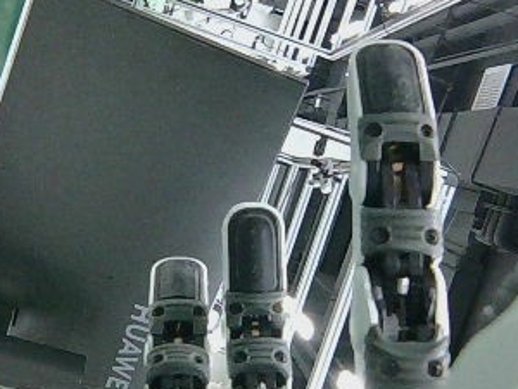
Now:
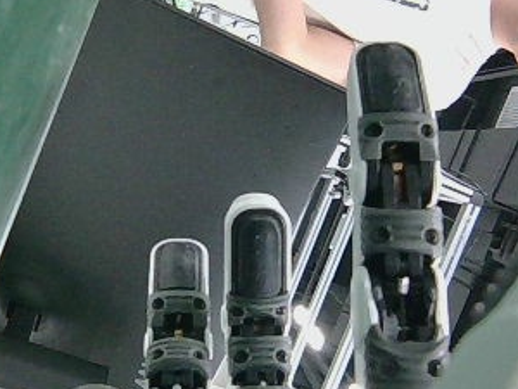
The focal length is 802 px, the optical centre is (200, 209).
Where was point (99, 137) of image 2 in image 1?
[63, 134]
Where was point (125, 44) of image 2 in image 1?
[82, 42]
